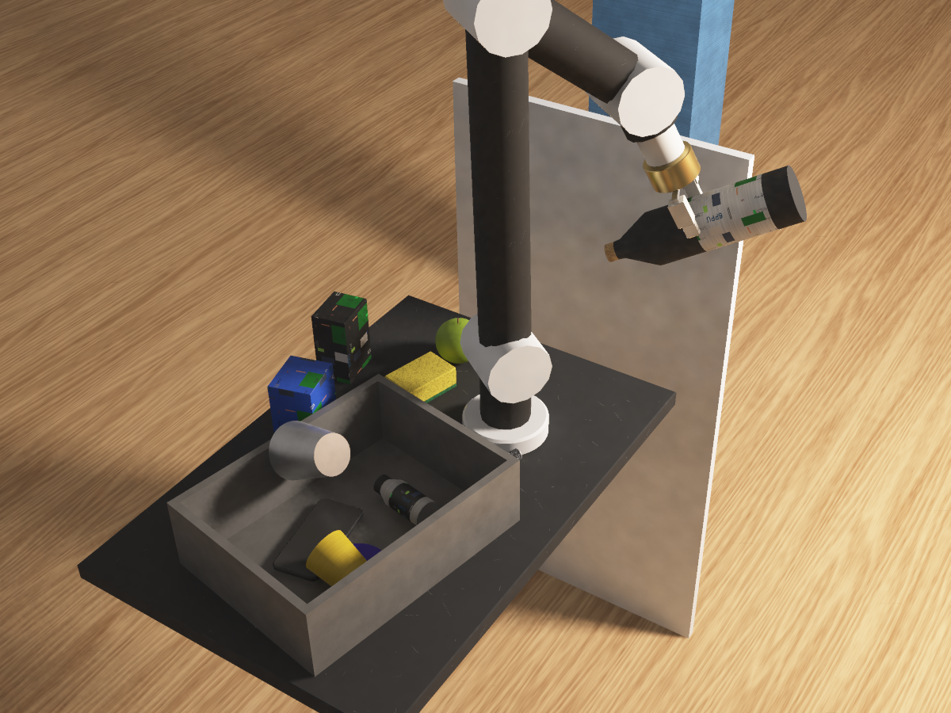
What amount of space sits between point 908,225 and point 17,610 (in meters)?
2.90

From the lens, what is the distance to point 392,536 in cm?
185.9

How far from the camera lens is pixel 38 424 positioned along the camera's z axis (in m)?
3.34

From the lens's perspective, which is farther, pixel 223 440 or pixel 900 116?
pixel 900 116

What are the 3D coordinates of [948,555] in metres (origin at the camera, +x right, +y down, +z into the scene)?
(1.087, 0.458, 2.904)

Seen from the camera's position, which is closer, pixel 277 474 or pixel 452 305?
pixel 277 474

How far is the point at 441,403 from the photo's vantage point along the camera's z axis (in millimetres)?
2112

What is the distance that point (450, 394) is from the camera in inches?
83.95

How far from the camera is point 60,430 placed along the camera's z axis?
3.32 meters

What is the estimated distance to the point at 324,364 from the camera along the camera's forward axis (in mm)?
1946

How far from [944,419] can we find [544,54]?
2.06 meters

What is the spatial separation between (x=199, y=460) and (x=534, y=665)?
1063 mm

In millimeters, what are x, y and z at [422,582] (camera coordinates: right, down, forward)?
(-74, 315, 1757)

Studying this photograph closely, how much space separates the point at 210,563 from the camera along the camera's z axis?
1742 mm

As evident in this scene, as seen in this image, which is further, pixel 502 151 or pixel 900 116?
pixel 900 116

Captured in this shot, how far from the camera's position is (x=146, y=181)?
4.39 meters

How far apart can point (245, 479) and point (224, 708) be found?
3.114 ft

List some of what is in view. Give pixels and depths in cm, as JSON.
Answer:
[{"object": "sponge", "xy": [425, 377], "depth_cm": 210.4}, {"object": "cup", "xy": [307, 451], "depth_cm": 178.7}]
